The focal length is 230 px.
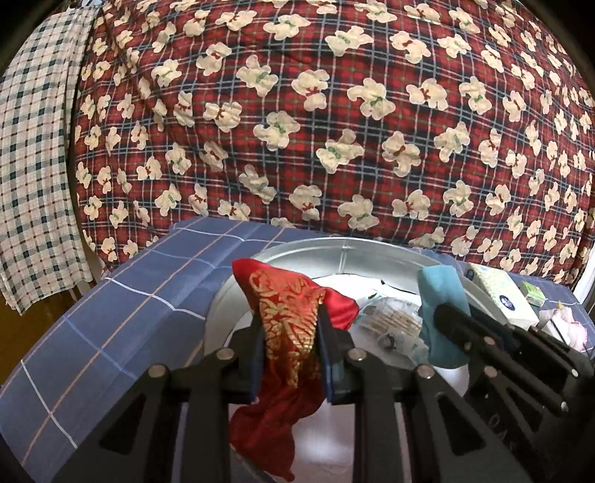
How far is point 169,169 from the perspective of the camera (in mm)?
442

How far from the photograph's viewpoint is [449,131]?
0.892 feet

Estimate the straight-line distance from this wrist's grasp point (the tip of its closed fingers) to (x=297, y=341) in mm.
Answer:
40

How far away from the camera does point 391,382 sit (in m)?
0.060

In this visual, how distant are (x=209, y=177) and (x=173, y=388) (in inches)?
17.37

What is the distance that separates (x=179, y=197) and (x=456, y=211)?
594 millimetres

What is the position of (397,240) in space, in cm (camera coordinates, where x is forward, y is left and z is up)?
(41.2, -21.0, 2.7)

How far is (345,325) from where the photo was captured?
128mm

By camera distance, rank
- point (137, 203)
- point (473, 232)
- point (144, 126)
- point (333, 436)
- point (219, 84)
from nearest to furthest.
point (333, 436) → point (219, 84) → point (473, 232) → point (144, 126) → point (137, 203)

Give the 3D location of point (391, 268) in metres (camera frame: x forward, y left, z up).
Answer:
(0.269, -0.127, -0.018)

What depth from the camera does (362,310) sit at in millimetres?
209

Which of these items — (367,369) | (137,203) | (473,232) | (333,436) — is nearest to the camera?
(367,369)

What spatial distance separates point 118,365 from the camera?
140 mm

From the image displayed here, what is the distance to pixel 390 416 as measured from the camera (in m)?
0.046

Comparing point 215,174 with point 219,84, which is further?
point 215,174

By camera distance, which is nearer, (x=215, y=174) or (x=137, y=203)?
(x=215, y=174)

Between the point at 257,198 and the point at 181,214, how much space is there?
0.207 m

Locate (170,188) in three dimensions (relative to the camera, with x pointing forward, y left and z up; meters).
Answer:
(0.469, 0.284, 0.155)

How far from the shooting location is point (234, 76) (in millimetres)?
295

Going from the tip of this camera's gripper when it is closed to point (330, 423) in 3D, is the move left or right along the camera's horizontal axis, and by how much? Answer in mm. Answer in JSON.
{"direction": "right", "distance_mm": 28}

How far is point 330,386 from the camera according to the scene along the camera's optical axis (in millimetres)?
67

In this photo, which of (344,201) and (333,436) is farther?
(344,201)

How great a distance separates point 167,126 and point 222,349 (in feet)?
1.623

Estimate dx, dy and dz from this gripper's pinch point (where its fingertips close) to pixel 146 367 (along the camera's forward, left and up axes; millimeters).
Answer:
(19, 125, -63)

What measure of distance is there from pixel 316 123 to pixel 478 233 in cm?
39.3

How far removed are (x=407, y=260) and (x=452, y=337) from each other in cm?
16.3

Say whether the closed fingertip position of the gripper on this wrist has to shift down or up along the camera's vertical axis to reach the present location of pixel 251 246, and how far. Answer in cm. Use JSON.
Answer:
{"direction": "up", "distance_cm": 4.7}
